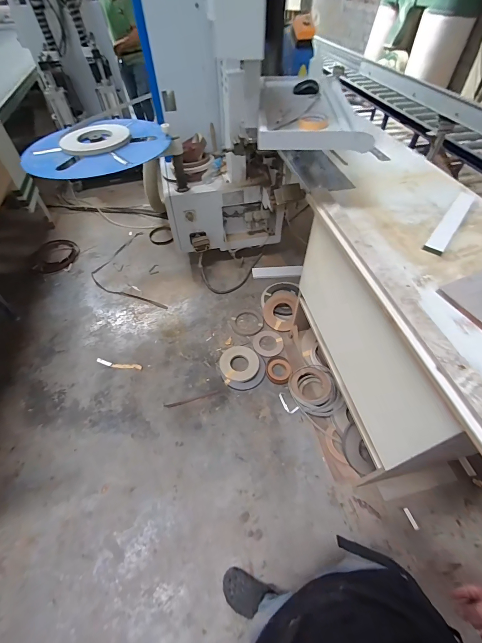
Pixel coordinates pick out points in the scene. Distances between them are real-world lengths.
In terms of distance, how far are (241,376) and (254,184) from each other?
4.147ft

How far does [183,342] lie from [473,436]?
5.127ft

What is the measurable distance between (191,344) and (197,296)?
43.4cm

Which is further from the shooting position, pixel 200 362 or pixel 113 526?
pixel 200 362

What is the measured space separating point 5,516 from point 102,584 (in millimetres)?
522

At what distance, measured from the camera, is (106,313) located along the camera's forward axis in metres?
2.09

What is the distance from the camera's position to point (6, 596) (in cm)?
113.3

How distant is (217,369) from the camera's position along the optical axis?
5.632 ft

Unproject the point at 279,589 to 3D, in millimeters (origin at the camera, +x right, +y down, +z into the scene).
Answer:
(154, 1075, 1149)

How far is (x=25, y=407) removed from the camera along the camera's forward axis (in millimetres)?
1625

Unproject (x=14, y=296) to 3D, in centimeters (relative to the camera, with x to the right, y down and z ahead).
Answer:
(-159.9, -17.5, 201.9)

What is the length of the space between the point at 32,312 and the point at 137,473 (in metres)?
1.51

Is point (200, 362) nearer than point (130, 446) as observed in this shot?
No

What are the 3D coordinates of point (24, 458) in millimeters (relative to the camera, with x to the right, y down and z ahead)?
(-1105, 699, 1463)

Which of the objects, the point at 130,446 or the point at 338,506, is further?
the point at 130,446

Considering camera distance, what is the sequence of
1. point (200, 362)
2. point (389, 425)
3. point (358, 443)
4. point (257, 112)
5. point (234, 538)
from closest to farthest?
point (257, 112)
point (389, 425)
point (234, 538)
point (358, 443)
point (200, 362)

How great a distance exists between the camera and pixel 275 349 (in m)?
1.81

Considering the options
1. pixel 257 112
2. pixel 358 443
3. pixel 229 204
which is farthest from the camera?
pixel 229 204

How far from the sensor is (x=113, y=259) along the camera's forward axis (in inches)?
96.52

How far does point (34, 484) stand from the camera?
1.34 meters

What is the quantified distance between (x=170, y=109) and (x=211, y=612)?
2.72 metres

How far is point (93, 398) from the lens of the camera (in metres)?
1.65

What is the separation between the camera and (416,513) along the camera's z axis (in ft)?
4.23
